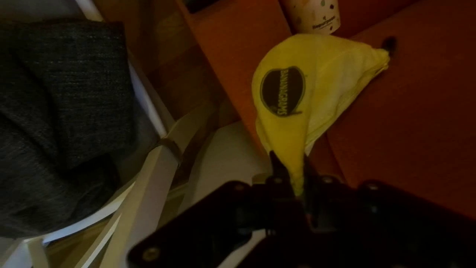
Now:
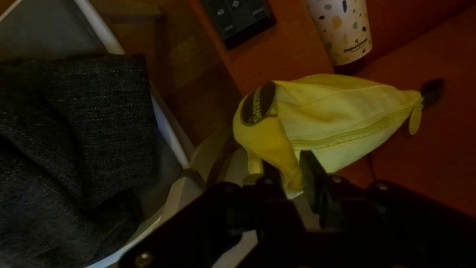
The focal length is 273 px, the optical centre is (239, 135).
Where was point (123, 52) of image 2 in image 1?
[101, 19]
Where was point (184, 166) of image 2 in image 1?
[162, 136]
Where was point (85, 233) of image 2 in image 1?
[61, 191]
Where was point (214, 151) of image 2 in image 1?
[194, 125]
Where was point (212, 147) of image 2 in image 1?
[192, 121]
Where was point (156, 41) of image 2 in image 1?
[141, 14]
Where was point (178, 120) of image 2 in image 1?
[162, 96]
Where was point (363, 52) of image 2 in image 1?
[331, 29]
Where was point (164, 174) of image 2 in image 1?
[141, 142]
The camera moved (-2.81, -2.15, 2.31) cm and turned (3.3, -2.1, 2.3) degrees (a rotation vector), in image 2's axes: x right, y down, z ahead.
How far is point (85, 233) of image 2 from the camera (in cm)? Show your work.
Same point in image 1: (61, 191)
Lens distortion: small
Without the rotation = (61, 191) rotated by (-3.3, 2.1, -2.3) degrees = (75, 213)
Disparity in y = 213 - 233 = -20 px
Pixels from centre = 213 - 135 = 78 px
Depth = (focal length * move down - pixels from centre * move ahead) / disparity = (273 * (-2.15) - 78 * 2.31) / (-20) = (-586.95 - 180.18) / (-20) = -767.13 / (-20) = 38.4 cm
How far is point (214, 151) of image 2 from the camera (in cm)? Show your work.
Same point in image 1: (194, 125)
Lens distortion: small
Without the rotation = (194, 125) rotated by (-3.3, 2.1, -2.3) degrees = (204, 142)
Disparity in x = 204 - 214 = -10 px
Pixels from centre = 204 - 239 = -35 px
Depth = (focal length * move right - pixels from centre * move ahead) / disparity = (273 * (-2.81) - (-35) * 2.31) / (-10) = (-767.13 - (-80.85)) / (-10) = -686.28 / (-10) = 68.6 cm
